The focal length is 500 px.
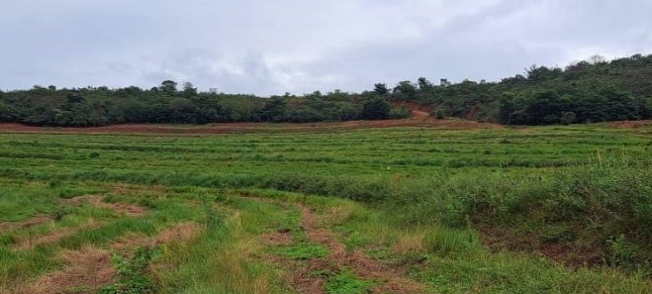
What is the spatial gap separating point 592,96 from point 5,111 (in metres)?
83.8

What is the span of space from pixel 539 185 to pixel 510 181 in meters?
1.66

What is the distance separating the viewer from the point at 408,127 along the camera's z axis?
219 ft

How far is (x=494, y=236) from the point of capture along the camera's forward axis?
38.3 ft

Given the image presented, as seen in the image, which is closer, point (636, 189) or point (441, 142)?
point (636, 189)

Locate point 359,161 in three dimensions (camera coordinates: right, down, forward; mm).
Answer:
(2492, 1067, 36293)

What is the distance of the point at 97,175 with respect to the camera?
34.5m

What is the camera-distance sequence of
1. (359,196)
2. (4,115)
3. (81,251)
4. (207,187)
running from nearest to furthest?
1. (81,251)
2. (359,196)
3. (207,187)
4. (4,115)

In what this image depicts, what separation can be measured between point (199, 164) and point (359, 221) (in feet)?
87.5

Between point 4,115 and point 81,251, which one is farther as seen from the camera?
point 4,115

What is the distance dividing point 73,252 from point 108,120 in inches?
3023

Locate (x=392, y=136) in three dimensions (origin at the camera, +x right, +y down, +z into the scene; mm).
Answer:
(7514, -1237, 55839)

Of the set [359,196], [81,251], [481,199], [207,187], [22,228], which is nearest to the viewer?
[81,251]

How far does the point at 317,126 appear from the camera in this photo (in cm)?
7588

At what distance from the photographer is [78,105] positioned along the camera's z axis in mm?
81441

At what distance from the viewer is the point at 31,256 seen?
33.7ft

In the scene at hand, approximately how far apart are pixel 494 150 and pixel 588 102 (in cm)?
3392

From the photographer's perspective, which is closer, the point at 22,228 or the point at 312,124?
the point at 22,228

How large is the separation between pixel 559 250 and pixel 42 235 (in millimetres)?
12777

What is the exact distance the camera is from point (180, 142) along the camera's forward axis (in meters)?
57.9

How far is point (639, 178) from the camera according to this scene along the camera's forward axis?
9409 mm

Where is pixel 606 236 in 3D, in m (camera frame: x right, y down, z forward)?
(5.20, 1.65, 9.07)

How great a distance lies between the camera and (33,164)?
133ft
